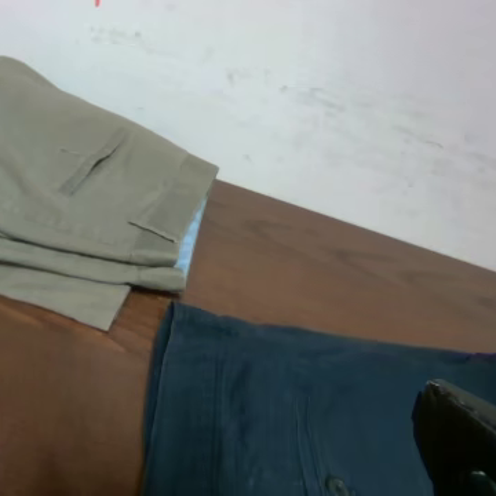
**How much left-right adjustment before the fingers are lined up with the black garment at (x=279, y=401)?
(A) left 5 cm
(B) right 5 cm**
(B) right 5 cm

**How far forward must the end effector still travel before its fingertips draw even with the black garment at (x=279, y=401)?
(A) 17 cm
(B) 10 cm**
(A) 17 cm

